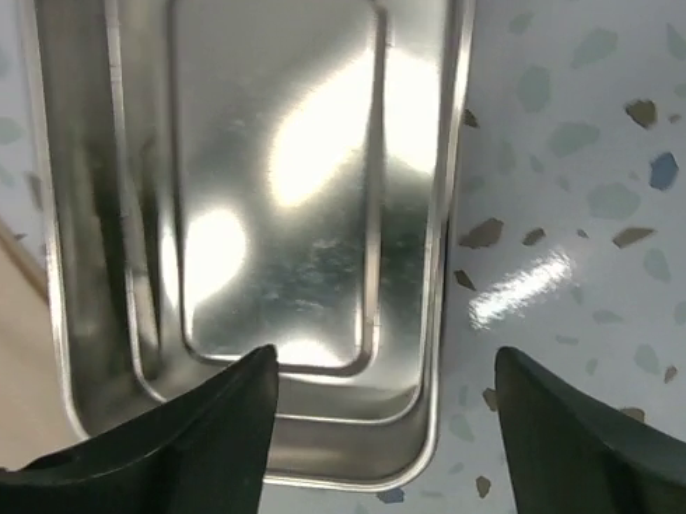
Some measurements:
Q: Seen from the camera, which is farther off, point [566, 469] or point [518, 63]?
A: point [518, 63]
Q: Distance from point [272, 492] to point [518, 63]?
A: roughly 24.0 centimetres
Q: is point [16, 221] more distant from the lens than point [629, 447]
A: yes
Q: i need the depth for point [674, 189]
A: roughly 22.8 centimetres
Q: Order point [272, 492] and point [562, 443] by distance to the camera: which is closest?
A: point [562, 443]
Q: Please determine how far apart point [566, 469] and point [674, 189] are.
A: roughly 18.8 centimetres
